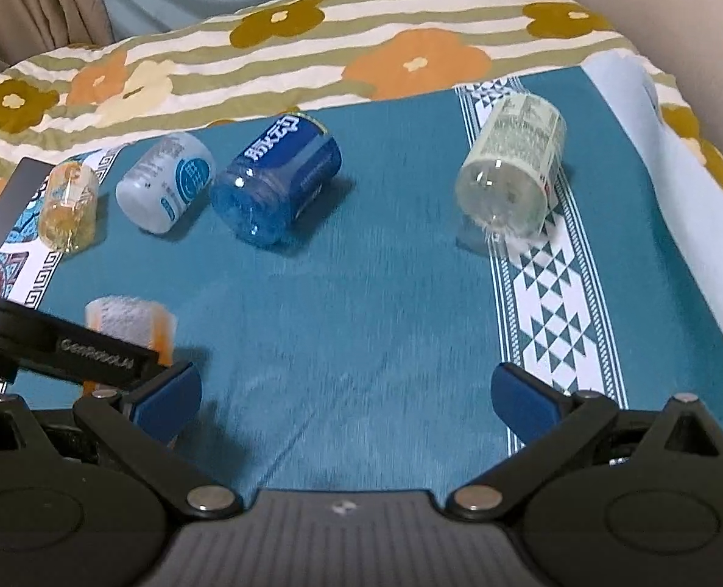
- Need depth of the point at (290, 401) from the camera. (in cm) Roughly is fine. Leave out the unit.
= 26
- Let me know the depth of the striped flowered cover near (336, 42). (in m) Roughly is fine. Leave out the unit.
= 0.88
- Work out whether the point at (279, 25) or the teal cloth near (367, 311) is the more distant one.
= point at (279, 25)
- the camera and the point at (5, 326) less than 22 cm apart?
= Yep.
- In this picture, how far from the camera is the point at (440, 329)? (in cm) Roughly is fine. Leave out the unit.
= 27
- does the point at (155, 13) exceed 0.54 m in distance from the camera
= Yep.
